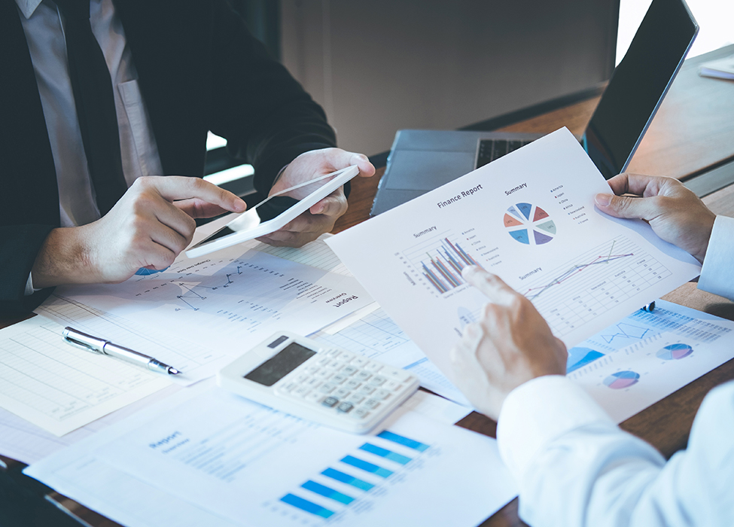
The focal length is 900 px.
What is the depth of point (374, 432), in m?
0.767
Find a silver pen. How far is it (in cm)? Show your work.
Location: (115, 350)
Opposite edges: (61, 333), (178, 373)
Size in the image = √((178 − 61)² + (373 − 333)²) = 124 px
Physical size ≈ 12.3 cm
Depth = focal length × physical size / size in the image = 900 × 12.3 / 124 = 89.3 cm
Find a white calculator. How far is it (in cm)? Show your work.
Location: (319, 382)
Opposite edges: (224, 367), (409, 396)
Size in the image = √((409 − 224)² + (396 − 367)²) = 187 px
Physical size ≈ 16.9 cm
Depth = focal length × physical size / size in the image = 900 × 16.9 / 187 = 81.3 cm
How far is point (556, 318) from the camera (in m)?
0.842
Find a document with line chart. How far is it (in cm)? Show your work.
Location: (513, 246)
Opposite edges: (342, 258), (688, 255)
Size in the image = √((688 − 342)² + (258 − 255)²) = 346 px
Physical size ≈ 34.3 cm
Depth = focal length × physical size / size in the image = 900 × 34.3 / 346 = 89.2 cm
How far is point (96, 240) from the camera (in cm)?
100.2
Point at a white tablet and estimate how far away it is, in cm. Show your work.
Location: (263, 228)
Opposite edges: (186, 255), (357, 171)
Size in the image = √((357 − 186)² + (255 − 171)²) = 191 px
Physical size ≈ 21.0 cm
Depth = focal length × physical size / size in the image = 900 × 21.0 / 191 = 99.0 cm
